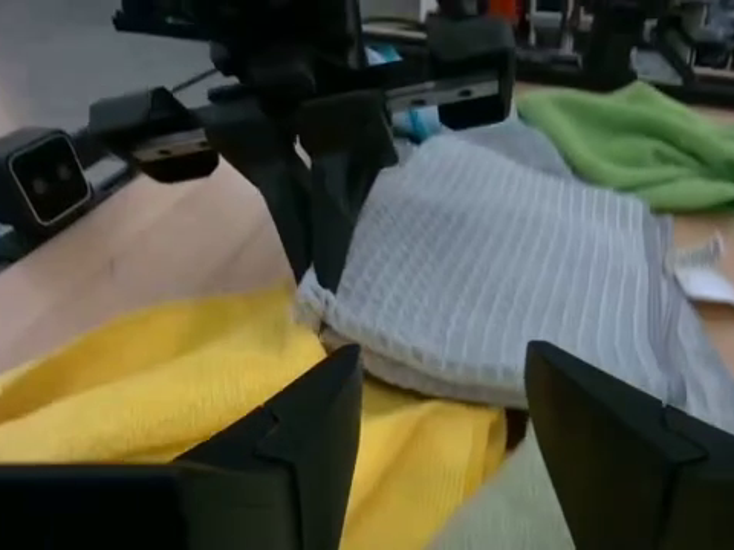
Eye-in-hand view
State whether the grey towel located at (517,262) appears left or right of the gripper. Right
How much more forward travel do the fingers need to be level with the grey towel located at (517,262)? 133 millimeters
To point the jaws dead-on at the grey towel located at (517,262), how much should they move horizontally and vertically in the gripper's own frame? 49 millimeters to the right, 21 millimeters down
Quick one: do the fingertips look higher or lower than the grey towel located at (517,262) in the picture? Lower
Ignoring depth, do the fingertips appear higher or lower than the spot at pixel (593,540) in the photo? Higher
